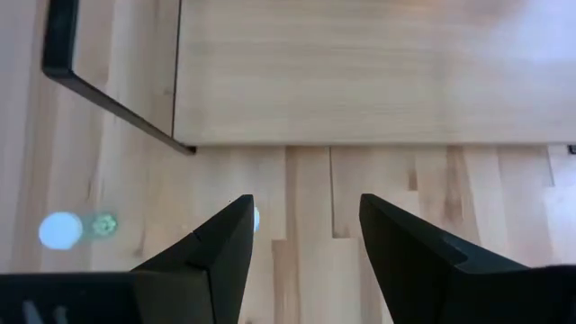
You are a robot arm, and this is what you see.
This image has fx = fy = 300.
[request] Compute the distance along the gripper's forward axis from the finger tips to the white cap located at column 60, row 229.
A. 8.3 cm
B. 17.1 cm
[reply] A
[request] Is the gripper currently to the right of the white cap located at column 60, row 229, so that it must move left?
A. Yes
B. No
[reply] A
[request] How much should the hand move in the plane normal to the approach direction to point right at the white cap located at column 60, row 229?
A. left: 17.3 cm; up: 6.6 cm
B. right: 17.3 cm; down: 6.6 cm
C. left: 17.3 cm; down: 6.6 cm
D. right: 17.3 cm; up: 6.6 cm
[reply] C
